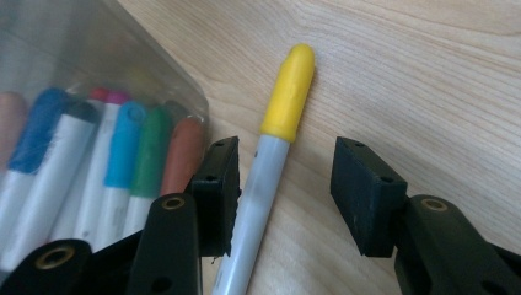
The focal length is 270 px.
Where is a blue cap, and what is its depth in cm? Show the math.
Location: (133, 112)
Opposite edges: (116, 187), (134, 102)
Span in pixels = √((134 - 116)² + (187 - 102)²) = 87 px
Physical span ≈ 4.6 cm
Depth = focal length · physical span / span in pixels = 270 · 4.6 / 87 = 14.3 cm
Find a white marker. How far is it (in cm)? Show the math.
Location: (295, 74)
Opposite edges: (252, 167), (279, 175)
Span in pixels = √((279 - 252)² + (175 - 167)²) = 28 px
Physical span ≈ 1.3 cm
Depth = focal length · physical span / span in pixels = 270 · 1.3 / 28 = 12.5 cm
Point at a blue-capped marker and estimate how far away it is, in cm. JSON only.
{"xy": [118, 176], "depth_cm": 13.7}
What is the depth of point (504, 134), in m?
0.11
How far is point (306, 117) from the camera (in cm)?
13.3
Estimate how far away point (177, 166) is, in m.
0.13
